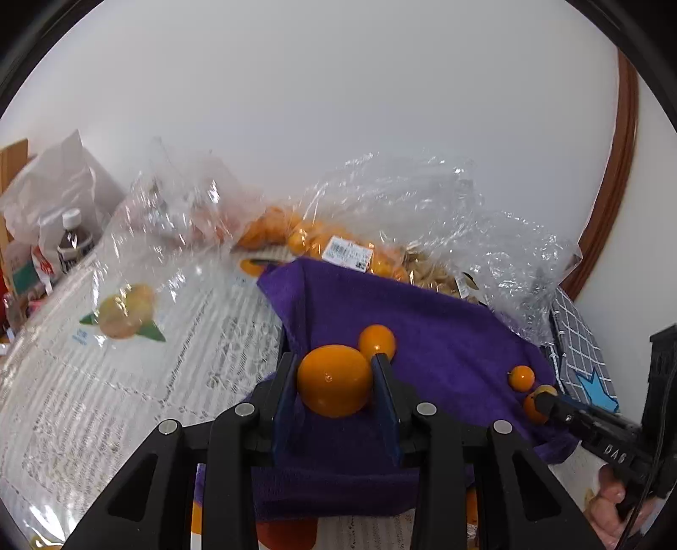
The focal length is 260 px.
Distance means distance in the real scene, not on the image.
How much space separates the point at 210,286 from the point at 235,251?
0.076 m

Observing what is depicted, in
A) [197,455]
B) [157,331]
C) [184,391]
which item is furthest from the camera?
[157,331]

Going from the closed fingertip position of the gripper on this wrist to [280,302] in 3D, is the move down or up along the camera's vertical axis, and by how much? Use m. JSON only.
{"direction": "up", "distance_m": 0.028}

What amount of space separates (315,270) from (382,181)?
182mm

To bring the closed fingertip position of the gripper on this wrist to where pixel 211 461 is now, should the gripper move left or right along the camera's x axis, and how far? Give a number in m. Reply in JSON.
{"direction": "left", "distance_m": 0.032}

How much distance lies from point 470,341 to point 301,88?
426 millimetres

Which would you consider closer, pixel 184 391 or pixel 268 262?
pixel 184 391

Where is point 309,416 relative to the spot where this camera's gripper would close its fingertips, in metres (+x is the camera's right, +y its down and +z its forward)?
(-0.017, 0.046, 0.028)

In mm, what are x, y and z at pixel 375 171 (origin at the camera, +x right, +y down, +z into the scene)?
(58, -170, 333)

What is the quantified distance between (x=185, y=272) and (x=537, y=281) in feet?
1.509

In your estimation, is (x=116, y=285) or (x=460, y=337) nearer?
(x=116, y=285)

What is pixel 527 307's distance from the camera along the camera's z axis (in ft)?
1.055

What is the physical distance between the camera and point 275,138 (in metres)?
0.339

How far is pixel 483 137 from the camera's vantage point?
34.4cm

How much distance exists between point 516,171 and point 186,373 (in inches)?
23.35

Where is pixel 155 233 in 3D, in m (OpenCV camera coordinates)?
(-0.169, -0.057, 0.200)

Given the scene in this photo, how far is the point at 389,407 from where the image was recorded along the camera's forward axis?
0.266ft

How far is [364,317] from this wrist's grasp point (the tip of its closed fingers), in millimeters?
138

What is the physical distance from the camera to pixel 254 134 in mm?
332

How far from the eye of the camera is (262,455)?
65 mm

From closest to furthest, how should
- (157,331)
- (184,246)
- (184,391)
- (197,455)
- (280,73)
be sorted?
(197,455), (184,391), (157,331), (184,246), (280,73)

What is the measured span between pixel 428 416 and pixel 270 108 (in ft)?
1.364

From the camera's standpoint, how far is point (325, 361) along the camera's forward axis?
103 millimetres

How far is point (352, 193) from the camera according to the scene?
344 millimetres

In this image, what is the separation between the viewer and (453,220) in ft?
1.173

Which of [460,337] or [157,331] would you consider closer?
[157,331]

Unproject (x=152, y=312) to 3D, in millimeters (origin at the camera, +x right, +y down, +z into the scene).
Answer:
(-157, 16, 185)
